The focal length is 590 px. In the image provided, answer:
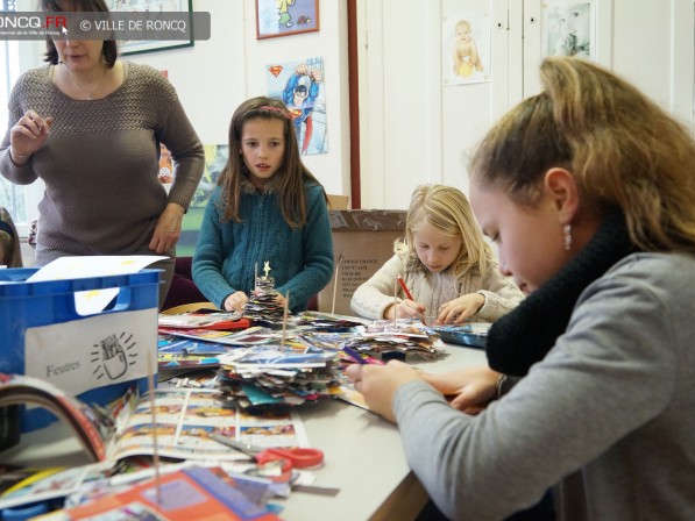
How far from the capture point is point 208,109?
3.46 m

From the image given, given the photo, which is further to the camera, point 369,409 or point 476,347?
point 476,347

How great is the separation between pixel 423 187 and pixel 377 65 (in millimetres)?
1518

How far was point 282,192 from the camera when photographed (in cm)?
180

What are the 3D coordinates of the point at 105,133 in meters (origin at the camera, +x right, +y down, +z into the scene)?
(-0.65, -0.34, 1.59)

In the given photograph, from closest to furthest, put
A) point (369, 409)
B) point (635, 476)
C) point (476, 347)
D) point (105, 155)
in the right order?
1. point (635, 476)
2. point (369, 409)
3. point (476, 347)
4. point (105, 155)

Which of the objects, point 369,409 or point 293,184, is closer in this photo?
point 369,409

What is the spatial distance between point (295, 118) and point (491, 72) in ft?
3.45

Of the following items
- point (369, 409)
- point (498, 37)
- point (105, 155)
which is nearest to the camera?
point (369, 409)

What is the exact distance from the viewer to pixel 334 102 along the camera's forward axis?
3.13 m

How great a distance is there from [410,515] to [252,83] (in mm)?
3060

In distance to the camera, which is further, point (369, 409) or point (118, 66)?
point (118, 66)

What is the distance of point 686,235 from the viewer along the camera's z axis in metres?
0.59

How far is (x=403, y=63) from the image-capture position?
10.2 ft

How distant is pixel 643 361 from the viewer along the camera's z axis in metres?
0.52

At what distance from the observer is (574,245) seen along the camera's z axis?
2.18 ft

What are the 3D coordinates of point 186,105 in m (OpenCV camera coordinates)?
(-0.95, -0.92, 3.50)

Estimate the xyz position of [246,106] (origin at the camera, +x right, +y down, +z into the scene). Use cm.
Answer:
(-32, -48, 186)

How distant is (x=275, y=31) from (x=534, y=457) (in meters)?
3.10

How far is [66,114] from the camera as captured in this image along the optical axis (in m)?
1.58

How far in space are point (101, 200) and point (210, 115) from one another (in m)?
1.97

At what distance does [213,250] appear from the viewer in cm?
183

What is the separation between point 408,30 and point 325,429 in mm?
2754
